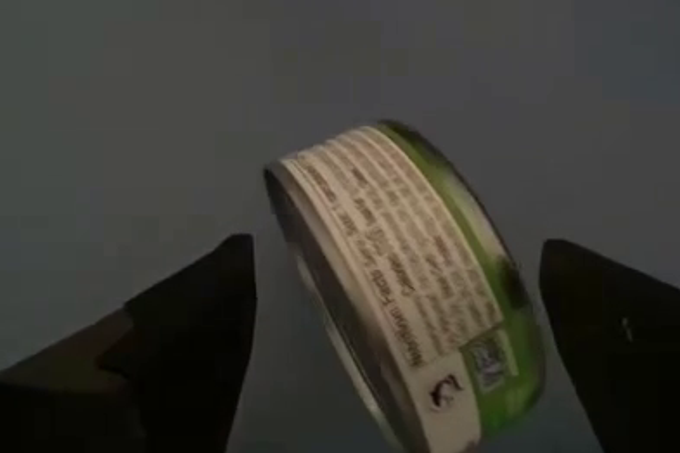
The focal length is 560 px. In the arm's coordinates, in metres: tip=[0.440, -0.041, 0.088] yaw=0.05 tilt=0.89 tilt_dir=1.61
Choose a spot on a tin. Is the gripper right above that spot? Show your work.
Tin: at (409, 286)
Going straight down, the gripper lands at: (408, 268)
Error right in the picture ≈ 0.000 m
Error up in the picture ≈ -0.003 m
Picture right, in the arm's axes = (cos(yaw), sin(yaw)) = (cos(0.05), sin(0.05)) = (0.999, 0.050)
Picture up, in the arm's axes = (-sin(yaw), cos(yaw)) = (-0.050, 0.999)
Move = error right × picture right + error up × picture up = 0.000 × (0.999, 0.050) + (-0.003) × (-0.050, 0.999) = (0.000, -0.003) m
New position = tip + move = (0.440, -0.041) + (0.000, -0.003) = (0.440, -0.044) m
Distance to move = √(0.000² + (-0.003)²) = 0.003 m
Lined up (within 0.02 m)? 0.003 < 0.02, so yes
